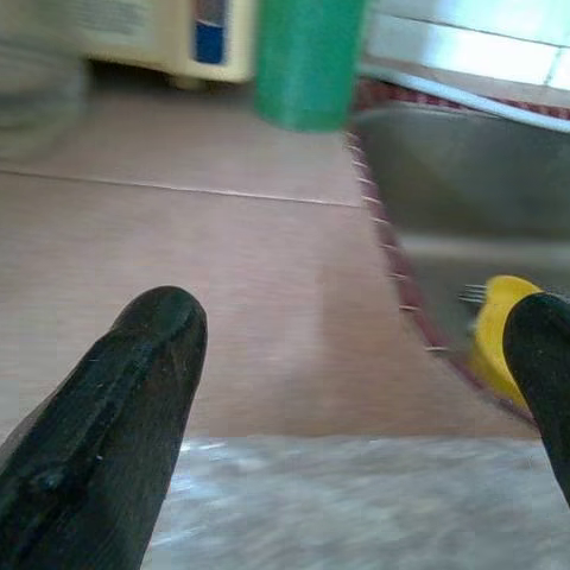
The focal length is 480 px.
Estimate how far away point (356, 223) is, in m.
0.225
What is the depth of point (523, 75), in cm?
46.6
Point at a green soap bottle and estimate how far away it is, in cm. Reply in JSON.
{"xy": [308, 50], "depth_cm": 25.4}
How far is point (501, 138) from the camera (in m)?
0.410
